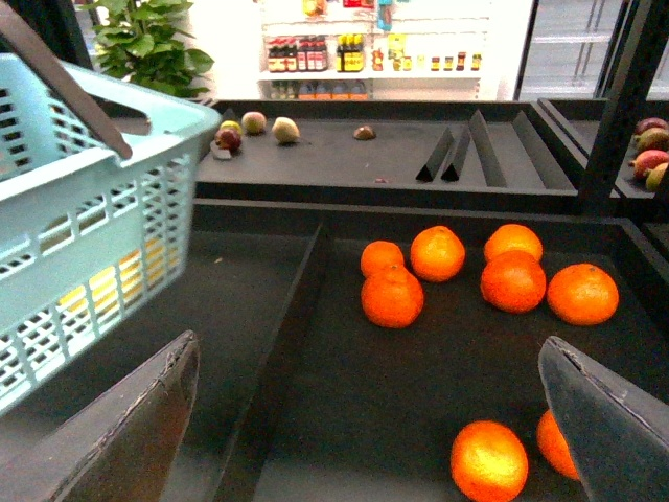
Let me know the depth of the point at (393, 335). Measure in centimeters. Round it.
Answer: Somewhere near 66 cm.
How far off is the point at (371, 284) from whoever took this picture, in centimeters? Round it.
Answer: 65 cm from the camera.
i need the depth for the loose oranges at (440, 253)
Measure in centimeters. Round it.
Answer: Approximately 71 cm.
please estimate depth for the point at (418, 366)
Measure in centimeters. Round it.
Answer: 60 cm.
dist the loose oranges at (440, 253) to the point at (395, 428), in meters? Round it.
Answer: Around 0.30 m.
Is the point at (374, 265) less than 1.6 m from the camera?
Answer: yes
